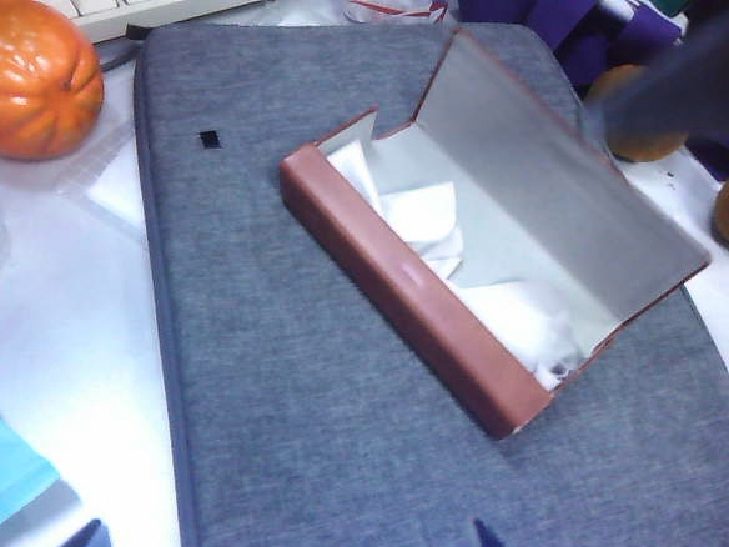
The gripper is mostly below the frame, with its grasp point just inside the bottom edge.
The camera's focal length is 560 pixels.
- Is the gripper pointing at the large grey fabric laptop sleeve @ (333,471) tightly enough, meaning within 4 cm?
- No.
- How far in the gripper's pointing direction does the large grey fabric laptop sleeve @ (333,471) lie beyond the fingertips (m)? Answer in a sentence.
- In the gripper's forward direction, the gap from the tips to the large grey fabric laptop sleeve @ (333,471) measures 0.109 m.
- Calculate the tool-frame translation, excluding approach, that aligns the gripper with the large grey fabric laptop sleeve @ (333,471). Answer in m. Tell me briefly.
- Move 0.006 m right and 0.098 m down.
